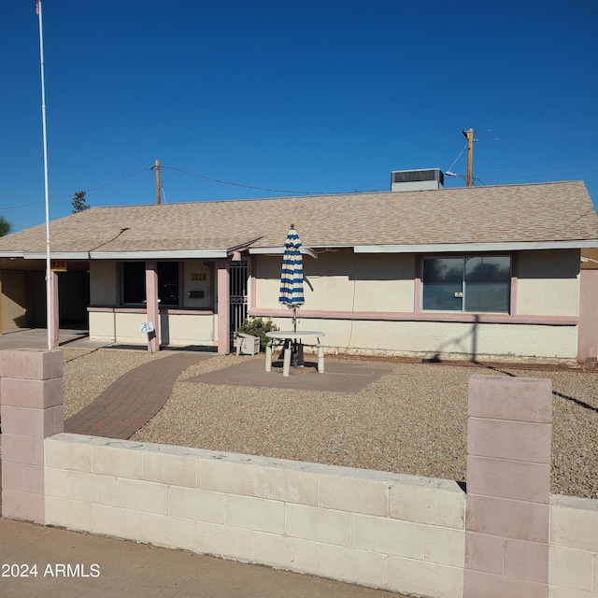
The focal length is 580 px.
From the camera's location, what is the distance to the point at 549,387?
3.29 meters

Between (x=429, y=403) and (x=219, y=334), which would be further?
(x=219, y=334)

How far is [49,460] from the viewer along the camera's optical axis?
15.3 ft

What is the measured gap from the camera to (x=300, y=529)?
3.89m

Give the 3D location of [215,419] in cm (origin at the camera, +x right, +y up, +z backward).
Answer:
(-112, -161, -771)

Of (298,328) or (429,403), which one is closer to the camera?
(429,403)

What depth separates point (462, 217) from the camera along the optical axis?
14.7m

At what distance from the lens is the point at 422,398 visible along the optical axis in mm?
9094

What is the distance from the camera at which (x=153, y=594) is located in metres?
3.64

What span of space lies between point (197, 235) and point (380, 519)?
13.3 meters

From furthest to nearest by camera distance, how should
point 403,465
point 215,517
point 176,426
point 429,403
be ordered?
1. point 429,403
2. point 176,426
3. point 403,465
4. point 215,517

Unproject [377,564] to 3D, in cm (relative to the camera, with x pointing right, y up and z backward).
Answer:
(50, -171, -371)

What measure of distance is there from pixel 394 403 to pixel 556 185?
10754 mm

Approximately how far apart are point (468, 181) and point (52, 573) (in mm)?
23498

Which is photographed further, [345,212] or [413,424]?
[345,212]

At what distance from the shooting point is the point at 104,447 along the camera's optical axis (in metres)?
4.46

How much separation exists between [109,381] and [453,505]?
833cm

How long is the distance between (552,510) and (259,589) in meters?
1.88

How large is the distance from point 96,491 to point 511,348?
10730 millimetres

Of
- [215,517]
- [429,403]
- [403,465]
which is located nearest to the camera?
[215,517]

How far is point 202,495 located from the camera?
4164 millimetres

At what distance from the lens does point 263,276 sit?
15320 mm

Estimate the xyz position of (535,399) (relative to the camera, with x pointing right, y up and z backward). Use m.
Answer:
(1.36, -0.58, -3.31)
